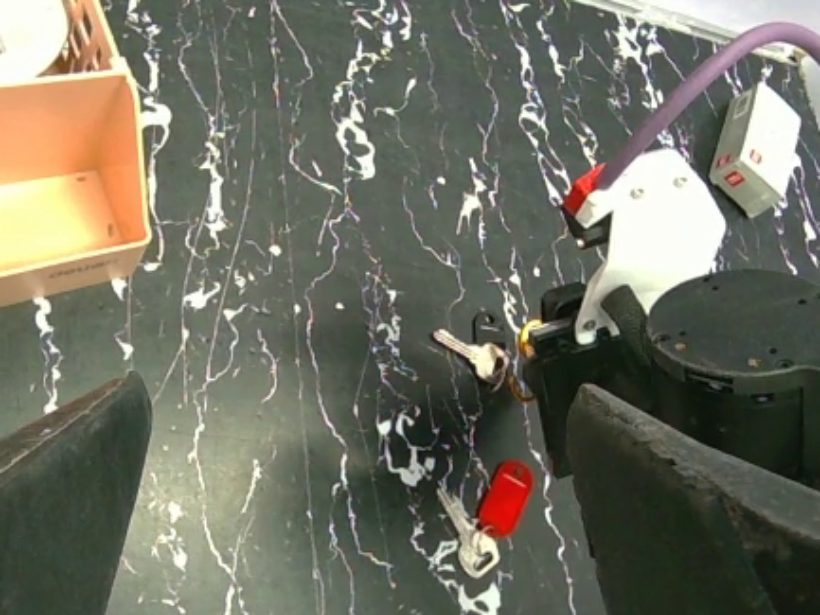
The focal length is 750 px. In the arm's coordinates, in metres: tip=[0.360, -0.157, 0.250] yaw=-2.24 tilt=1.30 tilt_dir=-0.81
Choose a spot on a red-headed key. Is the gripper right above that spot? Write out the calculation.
Red-headed key: at (499, 500)
Where the gripper would land: (128, 519)
Gap right in the picture ≈ 0.204 m
Gap up in the picture ≈ 0.022 m
Picture right, in the arm's axes = (cos(yaw), sin(yaw)) = (cos(-2.24), sin(-2.24)) = (-0.620, -0.784)
Picture up, in the arm's axes = (-sin(yaw), cos(yaw)) = (0.784, -0.620)
Move = gap right * picture right + gap up * picture up = 0.204 * (-0.620, -0.784) + 0.022 * (0.784, -0.620) = (-0.109, -0.174) m
Target = tip + move = (0.360, -0.157) + (-0.109, -0.174) = (0.251, -0.331) m
Distance to move = sqrt((-0.109)^2 + (-0.174)^2) = 0.205 m
Lined up (within 0.02 m)? 0.205 >= 0.02, so no
